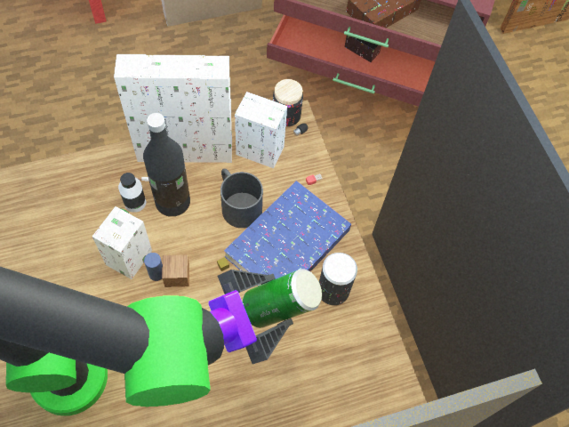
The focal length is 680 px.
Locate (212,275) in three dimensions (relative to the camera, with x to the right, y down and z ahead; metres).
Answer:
(-0.149, 0.127, 1.389)

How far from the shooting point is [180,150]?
1297 mm

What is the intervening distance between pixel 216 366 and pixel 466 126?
31.15 inches

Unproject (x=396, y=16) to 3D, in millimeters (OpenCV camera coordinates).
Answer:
(404, -707, 2430)

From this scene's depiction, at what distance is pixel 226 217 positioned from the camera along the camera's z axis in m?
1.429

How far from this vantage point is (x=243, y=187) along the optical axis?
1.455 meters

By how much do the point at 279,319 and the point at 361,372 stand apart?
0.324 m

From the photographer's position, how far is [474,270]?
1723mm

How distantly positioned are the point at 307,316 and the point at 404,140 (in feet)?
4.904

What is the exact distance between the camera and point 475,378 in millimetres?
1889

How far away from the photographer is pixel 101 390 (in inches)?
49.37

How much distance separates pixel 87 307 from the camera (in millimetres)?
820

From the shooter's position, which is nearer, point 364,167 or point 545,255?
point 545,255

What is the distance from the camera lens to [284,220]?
1.418 metres

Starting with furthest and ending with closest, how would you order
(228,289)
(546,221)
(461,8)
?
(461,8), (546,221), (228,289)

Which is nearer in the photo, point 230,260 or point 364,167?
point 230,260

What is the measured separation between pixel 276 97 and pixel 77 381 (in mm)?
713
